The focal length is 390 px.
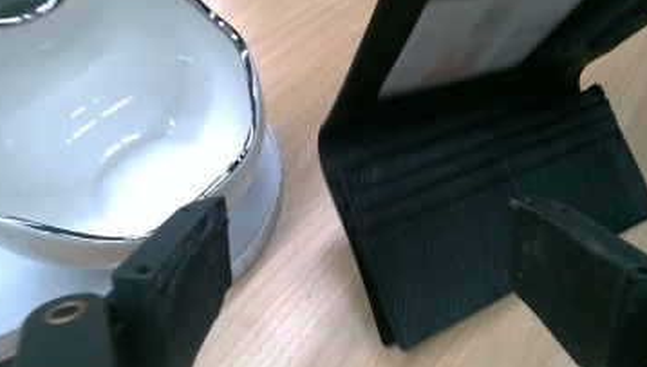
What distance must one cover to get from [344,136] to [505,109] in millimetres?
97

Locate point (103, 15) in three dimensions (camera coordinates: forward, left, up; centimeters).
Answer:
(19.1, 10.6, 8.1)

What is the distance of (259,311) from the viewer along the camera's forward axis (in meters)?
0.203

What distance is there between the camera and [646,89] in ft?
0.977

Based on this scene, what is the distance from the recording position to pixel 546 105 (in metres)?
0.221

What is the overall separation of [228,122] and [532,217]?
17.5cm

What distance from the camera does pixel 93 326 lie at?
0.060 metres

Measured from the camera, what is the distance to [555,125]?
221 millimetres

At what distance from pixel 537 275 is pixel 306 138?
0.647ft

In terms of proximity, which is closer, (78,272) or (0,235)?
(0,235)

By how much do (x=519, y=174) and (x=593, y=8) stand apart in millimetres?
82

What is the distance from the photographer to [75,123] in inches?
8.49

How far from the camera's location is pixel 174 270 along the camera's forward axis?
0.072 m

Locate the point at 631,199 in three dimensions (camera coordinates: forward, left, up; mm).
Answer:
(226, -181, -10)

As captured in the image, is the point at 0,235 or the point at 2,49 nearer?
the point at 0,235

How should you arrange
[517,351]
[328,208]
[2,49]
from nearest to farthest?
[2,49], [517,351], [328,208]

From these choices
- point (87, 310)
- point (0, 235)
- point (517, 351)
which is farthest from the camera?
point (517, 351)

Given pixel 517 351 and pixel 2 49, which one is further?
pixel 517 351

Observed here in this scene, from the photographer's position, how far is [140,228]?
214mm

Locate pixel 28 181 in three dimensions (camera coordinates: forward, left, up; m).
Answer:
(0.196, 0.148, 0.001)

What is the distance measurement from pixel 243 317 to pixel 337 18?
25.8cm

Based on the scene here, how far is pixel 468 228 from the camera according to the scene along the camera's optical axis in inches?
7.74

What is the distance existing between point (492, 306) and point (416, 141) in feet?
0.323
